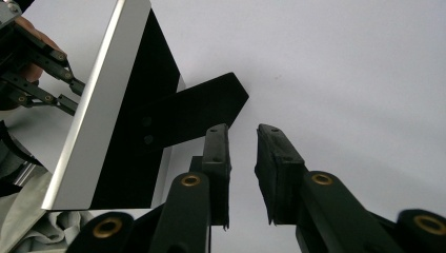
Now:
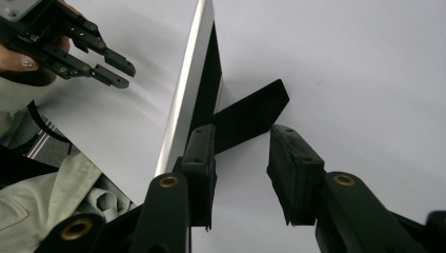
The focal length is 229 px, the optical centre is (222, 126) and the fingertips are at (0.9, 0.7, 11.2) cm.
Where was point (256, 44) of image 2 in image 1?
[216, 47]
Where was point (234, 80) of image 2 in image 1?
[195, 81]
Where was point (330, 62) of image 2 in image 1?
[287, 58]
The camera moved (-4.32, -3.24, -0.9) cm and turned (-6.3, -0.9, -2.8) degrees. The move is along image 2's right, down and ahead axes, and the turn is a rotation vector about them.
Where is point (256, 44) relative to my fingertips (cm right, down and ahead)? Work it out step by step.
Same point in image 1: (216, 47)
Lens distortion: small
With the camera's turn undone = (216, 47) rotated by (6.3, 0.9, 2.8) degrees = (224, 17)
Disparity in x = 224 - 256 = -32 px
Pixels from centre = 224 - 222 = 2 px
Depth = (focal length * move right - pixels from centre * move ahead) / disparity = (229 * (-4.32) - 2 * (-0.9)) / (-32) = (-989.28 - (-1.8)) / (-32) = -987.48 / (-32) = 30.9 cm
Right of the camera = (x - centre x) * depth / focal length = (256 - 222) * 30.9 / 229 = 4.6 cm
Down from the camera = (y - centre y) * depth / focal length = (44 - 126) * 30.9 / 229 = -11.1 cm
From the fingertips = (right, down, depth) - fingertips = (4.6, -11.1, 30.9) - (0.9, 0.7, 11.2) = (3.7, -11.8, 19.7) cm
If I closed now, would that point be between the fingertips? no
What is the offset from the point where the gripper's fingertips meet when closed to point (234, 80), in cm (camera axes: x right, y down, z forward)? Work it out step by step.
Same point in image 1: (195, 81)
Lens distortion: small
With the camera's turn undone = (195, 81) rotated by (6.3, 0.9, 2.8) degrees = (201, 53)
Disparity in x = 201 - 234 = -33 px
Pixels from centre = 201 - 222 = -21 px
Depth = (focal length * move right - pixels from centre * move ahead) / disparity = (229 * (-4.32) - (-21) * (-0.9)) / (-33) = (-989.28 - 18.9) / (-33) = -1008.18 / (-33) = 30.6 cm
Right of the camera = (x - centre x) * depth / focal length = (234 - 222) * 30.6 / 229 = 1.6 cm
Down from the camera = (y - centre y) * depth / focal length = (80 - 126) * 30.6 / 229 = -6.1 cm
From the fingertips = (right, down, depth) - fingertips = (1.6, -6.1, 30.6) - (0.9, 0.7, 11.2) = (0.7, -6.8, 19.4) cm
If I closed now, would that point be between the fingertips? no
